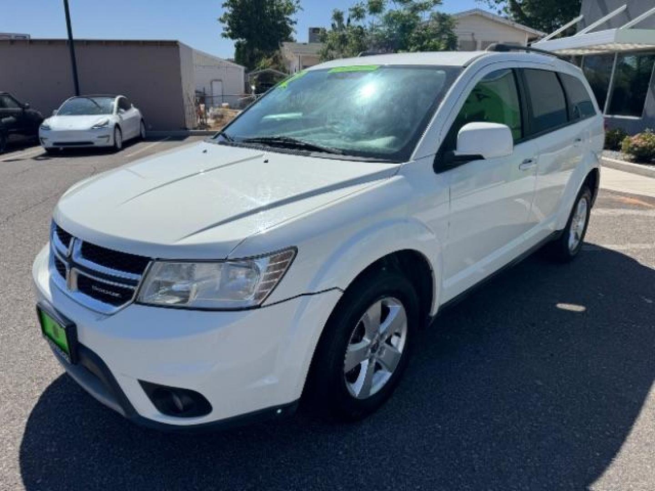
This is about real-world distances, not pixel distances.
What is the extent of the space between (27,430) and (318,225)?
1776 millimetres

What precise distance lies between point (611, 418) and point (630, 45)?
1261 cm

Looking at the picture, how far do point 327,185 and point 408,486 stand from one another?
1.37 m

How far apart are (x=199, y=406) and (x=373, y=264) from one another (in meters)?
0.99

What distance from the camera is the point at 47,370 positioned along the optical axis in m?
2.99

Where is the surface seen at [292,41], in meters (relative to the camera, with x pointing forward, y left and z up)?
(56.03, 3.83, 22.23)

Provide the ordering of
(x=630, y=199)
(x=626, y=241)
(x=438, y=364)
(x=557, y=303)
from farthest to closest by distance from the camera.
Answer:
(x=630, y=199) > (x=626, y=241) > (x=557, y=303) > (x=438, y=364)

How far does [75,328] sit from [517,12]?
3772cm

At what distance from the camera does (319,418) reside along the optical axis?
260 centimetres

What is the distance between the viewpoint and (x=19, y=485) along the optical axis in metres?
2.18

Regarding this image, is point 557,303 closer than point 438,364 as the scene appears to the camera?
No

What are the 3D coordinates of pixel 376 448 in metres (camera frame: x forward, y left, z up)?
(2.45, -0.23, -0.96)

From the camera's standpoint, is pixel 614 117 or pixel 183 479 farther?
pixel 614 117

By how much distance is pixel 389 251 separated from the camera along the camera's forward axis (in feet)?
7.90

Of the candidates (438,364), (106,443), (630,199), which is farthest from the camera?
(630,199)

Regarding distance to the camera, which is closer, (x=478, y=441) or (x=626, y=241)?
(x=478, y=441)

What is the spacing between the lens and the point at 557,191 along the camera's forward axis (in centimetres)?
418

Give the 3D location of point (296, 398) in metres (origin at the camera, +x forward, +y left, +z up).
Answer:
(2.16, 0.13, -0.64)

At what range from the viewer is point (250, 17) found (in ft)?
161

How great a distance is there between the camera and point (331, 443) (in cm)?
247

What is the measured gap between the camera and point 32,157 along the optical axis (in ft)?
38.8

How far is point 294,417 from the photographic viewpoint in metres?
2.63

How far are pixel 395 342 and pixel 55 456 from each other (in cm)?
171
